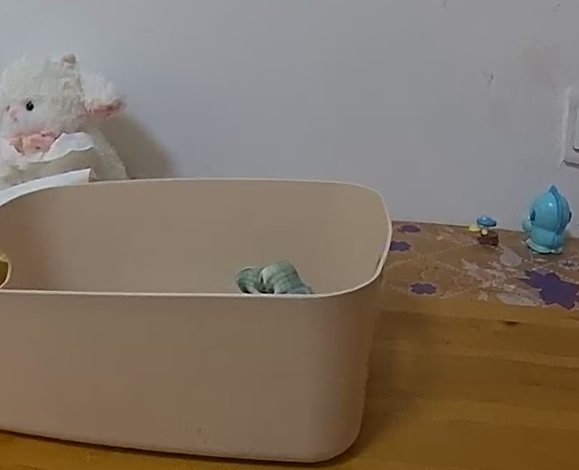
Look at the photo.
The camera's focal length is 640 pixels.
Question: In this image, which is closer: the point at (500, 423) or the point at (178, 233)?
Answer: The point at (500, 423).

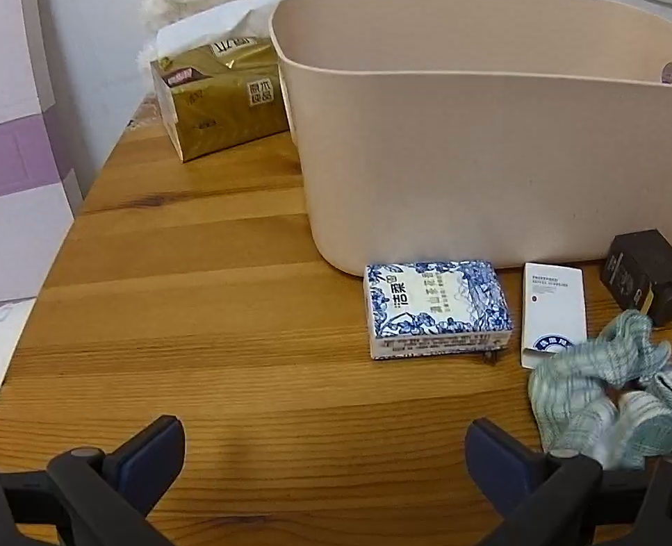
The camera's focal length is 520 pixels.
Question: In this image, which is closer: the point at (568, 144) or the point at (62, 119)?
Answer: The point at (568, 144).

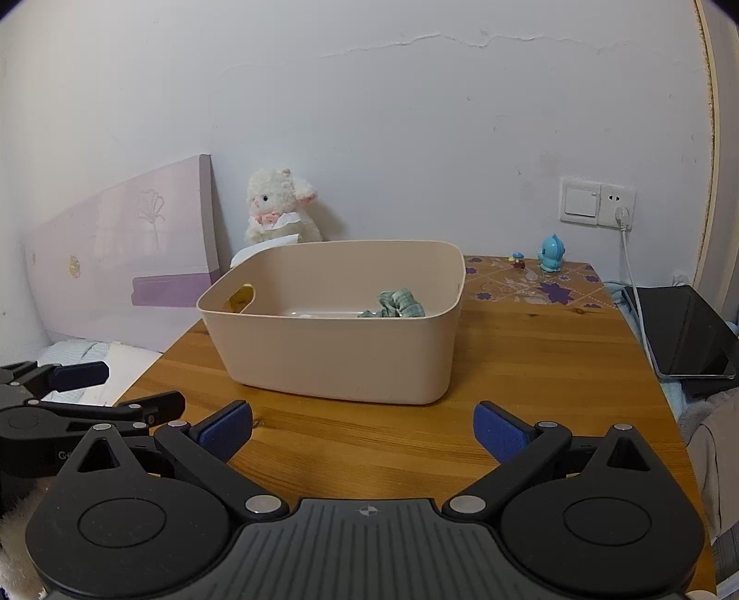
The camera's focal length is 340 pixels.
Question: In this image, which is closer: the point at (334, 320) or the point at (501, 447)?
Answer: The point at (501, 447).

